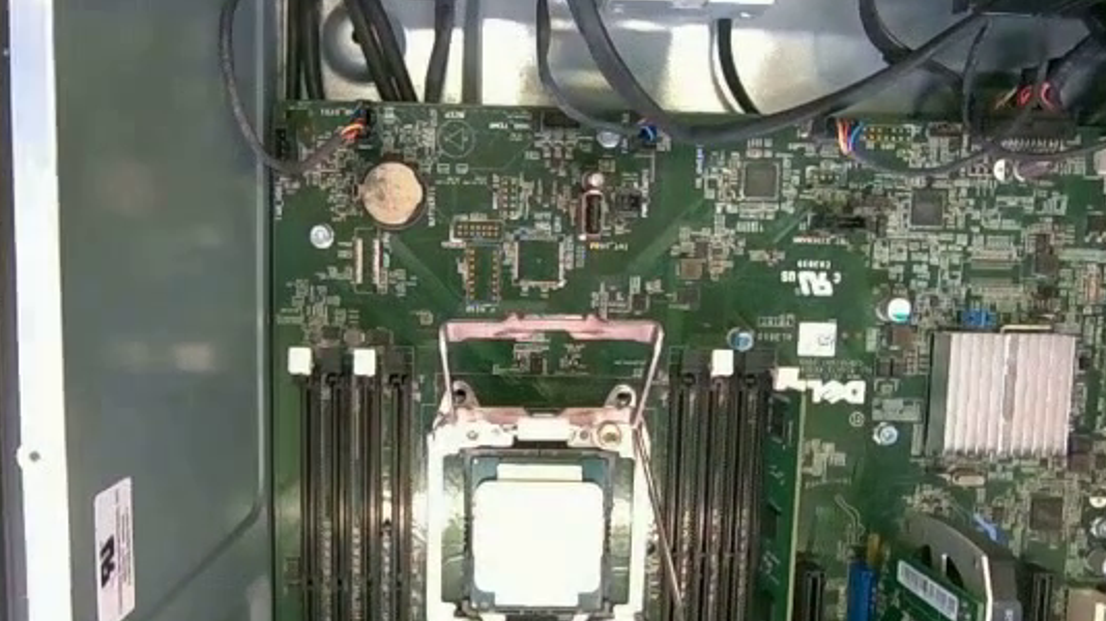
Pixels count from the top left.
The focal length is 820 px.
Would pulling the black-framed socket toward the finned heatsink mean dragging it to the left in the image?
no
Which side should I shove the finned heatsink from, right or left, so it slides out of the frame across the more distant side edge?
right
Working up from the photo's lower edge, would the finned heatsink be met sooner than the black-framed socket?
no
